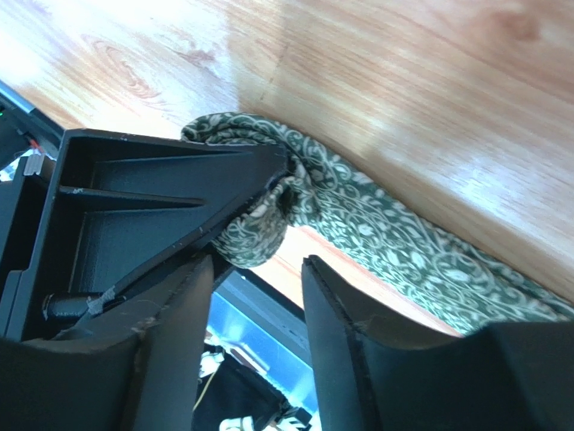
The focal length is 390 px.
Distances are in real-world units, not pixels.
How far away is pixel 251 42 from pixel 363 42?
43 millimetres

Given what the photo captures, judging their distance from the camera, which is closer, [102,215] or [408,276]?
[102,215]

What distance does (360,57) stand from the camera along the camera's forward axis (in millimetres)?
107

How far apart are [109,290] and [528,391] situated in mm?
111

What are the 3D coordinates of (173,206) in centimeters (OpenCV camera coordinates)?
(-4.0, -0.3, 13.4)

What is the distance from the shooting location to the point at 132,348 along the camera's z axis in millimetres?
59

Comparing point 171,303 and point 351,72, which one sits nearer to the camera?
point 171,303

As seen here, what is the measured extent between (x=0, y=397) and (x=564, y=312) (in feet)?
0.471

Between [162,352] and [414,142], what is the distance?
0.091m

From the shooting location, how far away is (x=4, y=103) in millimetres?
442

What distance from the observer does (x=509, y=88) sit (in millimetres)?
90

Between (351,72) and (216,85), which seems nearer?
(351,72)

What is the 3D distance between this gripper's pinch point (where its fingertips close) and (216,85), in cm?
7.4

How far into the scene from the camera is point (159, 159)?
0.143 m

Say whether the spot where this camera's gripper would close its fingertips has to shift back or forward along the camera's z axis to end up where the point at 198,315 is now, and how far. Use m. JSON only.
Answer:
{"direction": "back", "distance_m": 0.036}

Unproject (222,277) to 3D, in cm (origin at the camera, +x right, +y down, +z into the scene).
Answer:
(-2.8, 2.7, 16.8)

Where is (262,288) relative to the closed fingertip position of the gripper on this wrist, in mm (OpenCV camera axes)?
(-9, 49, 196)

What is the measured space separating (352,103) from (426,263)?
65 mm

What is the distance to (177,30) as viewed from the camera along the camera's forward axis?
0.485 ft

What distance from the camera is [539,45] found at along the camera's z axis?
8.1cm

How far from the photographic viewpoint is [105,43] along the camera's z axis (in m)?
0.192

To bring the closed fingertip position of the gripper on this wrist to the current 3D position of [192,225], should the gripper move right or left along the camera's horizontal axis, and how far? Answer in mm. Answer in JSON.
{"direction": "left", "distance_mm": 19}

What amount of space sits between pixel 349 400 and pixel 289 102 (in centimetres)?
10.4

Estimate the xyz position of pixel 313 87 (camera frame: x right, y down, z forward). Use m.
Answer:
(0.008, -0.042, 0.127)

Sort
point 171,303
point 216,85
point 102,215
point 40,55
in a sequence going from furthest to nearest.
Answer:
point 40,55 → point 216,85 → point 102,215 → point 171,303

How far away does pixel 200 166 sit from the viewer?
141 millimetres

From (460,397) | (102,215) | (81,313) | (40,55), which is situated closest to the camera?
(460,397)
